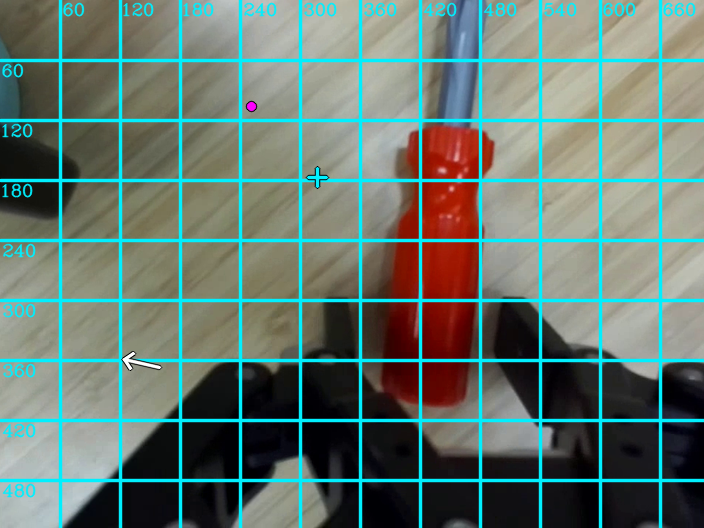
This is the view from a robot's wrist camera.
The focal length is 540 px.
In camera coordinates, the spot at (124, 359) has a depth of one hundred sixty-six millimetres.
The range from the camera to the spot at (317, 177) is one hundred sixty-nine millimetres.
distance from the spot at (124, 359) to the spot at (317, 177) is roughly eighty-three millimetres
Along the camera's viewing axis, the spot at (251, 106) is one hundred sixty-eight millimetres out.
